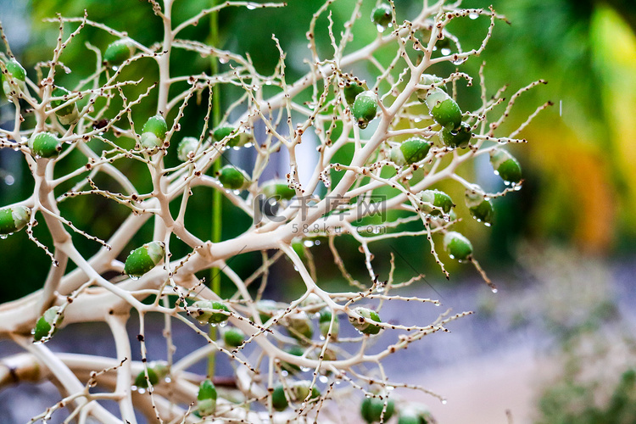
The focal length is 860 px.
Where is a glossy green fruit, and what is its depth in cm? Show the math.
Location: (410, 151)
Edges: (391, 158), (430, 144)
Size in pixels = √((430 - 391)² + (158 - 144)²) = 41 px
Physical size ≈ 1.9 cm
Depth = focal length · physical size / size in pixels = 860 · 1.9 / 41 = 39.9 cm
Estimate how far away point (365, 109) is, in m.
0.371
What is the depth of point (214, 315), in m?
0.402
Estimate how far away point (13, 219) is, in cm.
39.8
